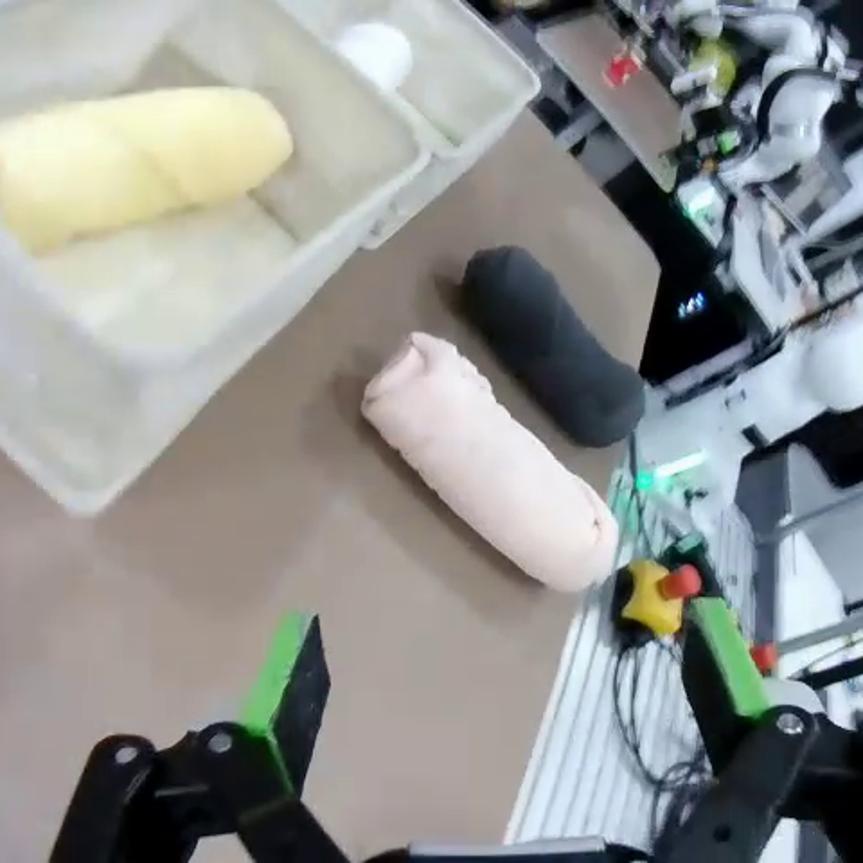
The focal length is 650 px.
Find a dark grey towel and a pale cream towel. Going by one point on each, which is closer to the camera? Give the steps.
Dark grey towel: pixel (515, 301), depth ≈ 54.2 cm
Pale cream towel: pixel (430, 403), depth ≈ 40.9 cm
Compare the depths: 40.9 < 54.2
Answer: pale cream towel
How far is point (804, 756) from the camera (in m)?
0.086
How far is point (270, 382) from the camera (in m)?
0.395
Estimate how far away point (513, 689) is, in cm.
43.1
